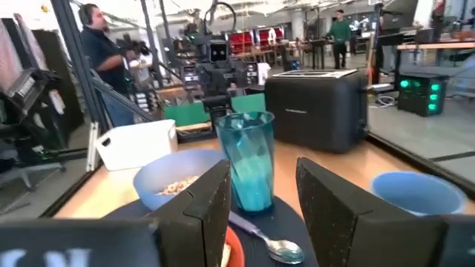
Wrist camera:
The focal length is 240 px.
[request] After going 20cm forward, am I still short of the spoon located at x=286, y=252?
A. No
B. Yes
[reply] A
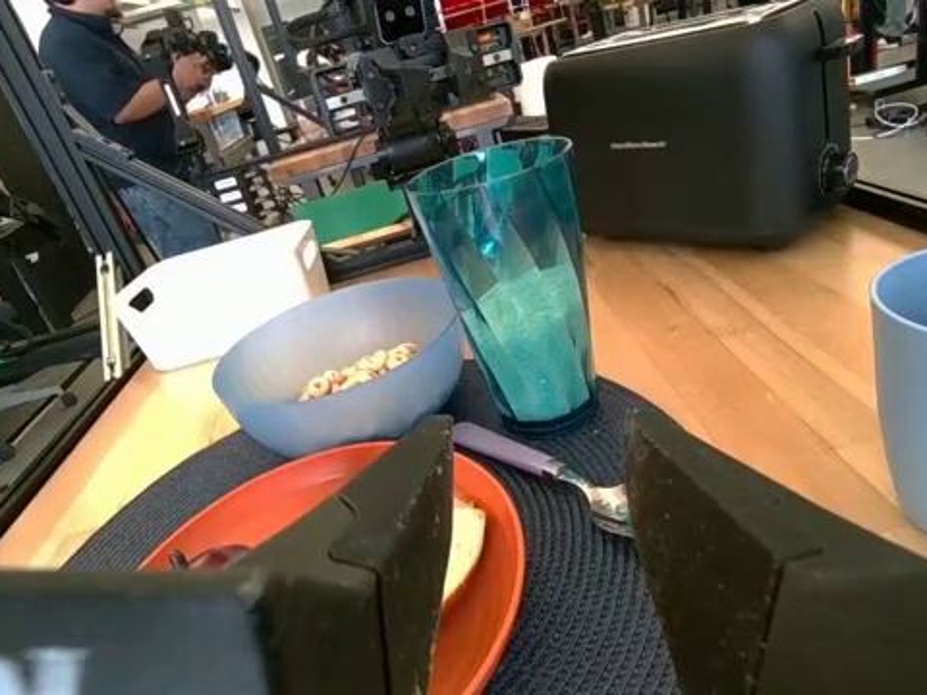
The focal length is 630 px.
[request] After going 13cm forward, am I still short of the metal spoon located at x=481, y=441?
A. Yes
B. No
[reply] A
